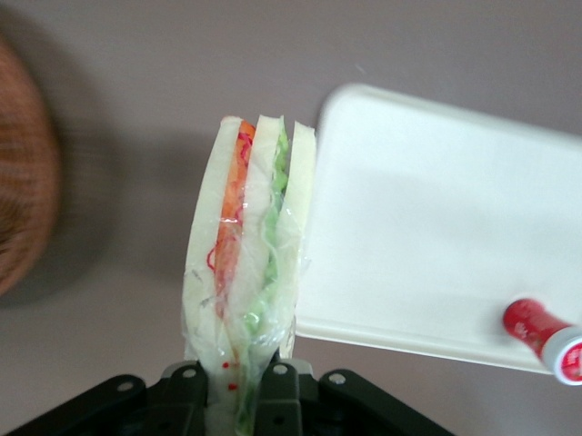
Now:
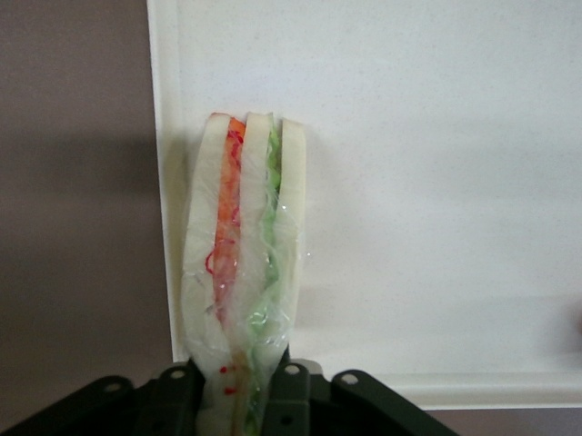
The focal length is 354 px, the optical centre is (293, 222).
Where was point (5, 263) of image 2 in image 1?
hidden
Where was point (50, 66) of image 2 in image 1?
hidden
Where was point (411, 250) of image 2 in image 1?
[419, 259]
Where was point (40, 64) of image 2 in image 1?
hidden
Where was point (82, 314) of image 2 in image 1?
hidden
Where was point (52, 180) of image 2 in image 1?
hidden
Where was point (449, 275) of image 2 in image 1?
[437, 277]
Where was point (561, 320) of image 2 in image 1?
[493, 314]
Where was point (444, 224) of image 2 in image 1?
[439, 248]
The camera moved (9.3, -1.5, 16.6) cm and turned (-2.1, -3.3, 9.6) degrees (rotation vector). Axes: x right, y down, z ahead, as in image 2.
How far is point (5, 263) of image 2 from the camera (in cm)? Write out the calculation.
In image 1: hidden, so can't triangulate
Estimated depth ≈ 20.3 cm
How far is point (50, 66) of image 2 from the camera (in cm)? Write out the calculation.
In image 1: hidden, so can't triangulate
Estimated depth ≈ 17.6 cm
